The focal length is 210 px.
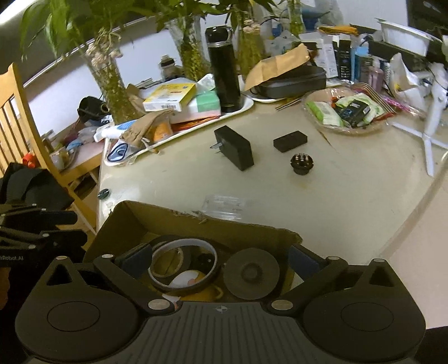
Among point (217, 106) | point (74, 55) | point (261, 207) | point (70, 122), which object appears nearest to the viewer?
point (261, 207)

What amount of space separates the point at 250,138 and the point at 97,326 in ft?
1.470

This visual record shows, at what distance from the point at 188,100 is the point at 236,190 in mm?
286

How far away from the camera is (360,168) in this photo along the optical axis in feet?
1.076

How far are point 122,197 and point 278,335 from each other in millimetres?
414

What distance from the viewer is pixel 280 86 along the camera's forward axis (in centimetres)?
48.7

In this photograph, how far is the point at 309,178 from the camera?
336 mm

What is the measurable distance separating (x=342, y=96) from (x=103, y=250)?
636 mm

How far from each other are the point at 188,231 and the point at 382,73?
733 mm

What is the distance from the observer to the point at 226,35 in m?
0.388

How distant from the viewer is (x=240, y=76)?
0.718m

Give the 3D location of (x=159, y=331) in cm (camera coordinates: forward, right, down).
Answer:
(4.2, -1.5, 3.4)

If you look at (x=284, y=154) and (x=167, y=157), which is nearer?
(x=284, y=154)

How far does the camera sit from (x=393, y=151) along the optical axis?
336mm

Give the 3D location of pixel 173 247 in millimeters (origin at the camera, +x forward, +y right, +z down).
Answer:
(270, -64, 71)

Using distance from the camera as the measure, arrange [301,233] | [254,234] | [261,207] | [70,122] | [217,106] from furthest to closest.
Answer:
[70,122] > [217,106] > [261,207] > [301,233] > [254,234]

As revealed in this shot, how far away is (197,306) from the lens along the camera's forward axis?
0.056 m

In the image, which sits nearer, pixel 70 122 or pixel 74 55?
pixel 74 55

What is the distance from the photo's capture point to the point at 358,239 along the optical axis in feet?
0.798

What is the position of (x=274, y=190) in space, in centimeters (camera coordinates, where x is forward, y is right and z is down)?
(33.5, 8.7, -0.6)

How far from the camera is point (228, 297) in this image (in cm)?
21.0

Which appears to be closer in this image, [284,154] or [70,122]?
[284,154]

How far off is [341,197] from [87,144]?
1002mm
